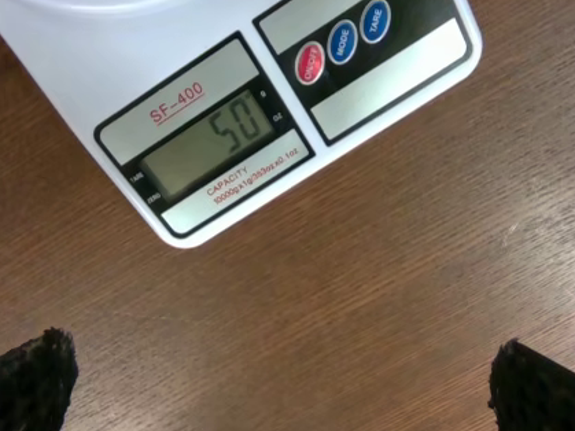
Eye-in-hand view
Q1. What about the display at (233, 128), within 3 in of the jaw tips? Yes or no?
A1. No.

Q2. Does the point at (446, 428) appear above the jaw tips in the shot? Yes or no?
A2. No.

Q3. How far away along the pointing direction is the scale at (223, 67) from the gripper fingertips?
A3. 4.0 in in the pointing direction.

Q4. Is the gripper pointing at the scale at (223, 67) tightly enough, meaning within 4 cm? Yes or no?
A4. No.

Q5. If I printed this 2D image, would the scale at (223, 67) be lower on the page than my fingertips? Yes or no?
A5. No.

